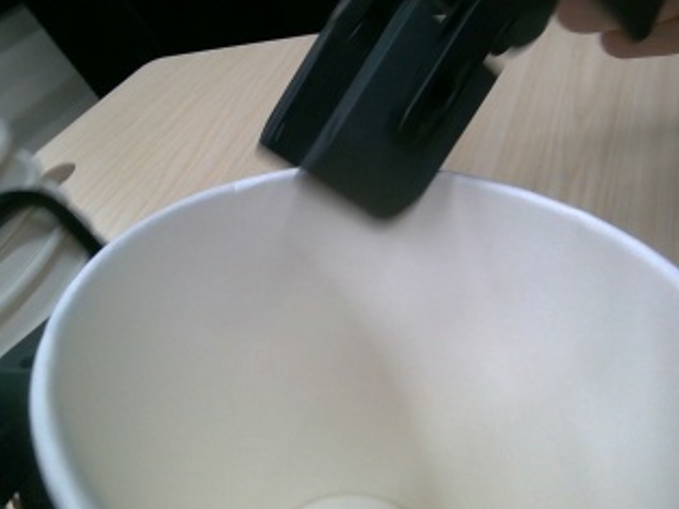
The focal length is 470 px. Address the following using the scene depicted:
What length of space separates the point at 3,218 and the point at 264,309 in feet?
0.267

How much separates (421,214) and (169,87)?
1.666 feet

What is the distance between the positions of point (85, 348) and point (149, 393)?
0.65 inches

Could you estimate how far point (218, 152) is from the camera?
0.378 m

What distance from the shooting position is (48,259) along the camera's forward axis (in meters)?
0.136

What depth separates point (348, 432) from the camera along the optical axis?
0.110 m

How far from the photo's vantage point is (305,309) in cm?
9.8

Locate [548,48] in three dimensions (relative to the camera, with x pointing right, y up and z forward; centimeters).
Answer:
(15.2, 15.0, 34.6)

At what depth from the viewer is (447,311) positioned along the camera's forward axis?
98 millimetres

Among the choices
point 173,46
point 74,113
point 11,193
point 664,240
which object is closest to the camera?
point 11,193

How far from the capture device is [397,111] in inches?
3.54

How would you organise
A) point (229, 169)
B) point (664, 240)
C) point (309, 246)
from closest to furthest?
point (309, 246) < point (664, 240) < point (229, 169)

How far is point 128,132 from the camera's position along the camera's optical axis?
1.517 feet

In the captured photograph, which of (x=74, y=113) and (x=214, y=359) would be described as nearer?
(x=214, y=359)

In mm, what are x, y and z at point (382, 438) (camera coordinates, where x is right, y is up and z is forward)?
(10, -44, 111)

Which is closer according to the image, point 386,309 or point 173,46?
point 386,309

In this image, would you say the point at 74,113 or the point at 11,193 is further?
the point at 74,113

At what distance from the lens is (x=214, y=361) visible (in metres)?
0.090

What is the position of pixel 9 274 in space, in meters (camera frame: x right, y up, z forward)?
(-0.093, -0.006, 0.127)

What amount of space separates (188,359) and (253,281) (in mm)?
19

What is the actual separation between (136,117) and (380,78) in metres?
0.470

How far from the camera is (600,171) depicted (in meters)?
0.248
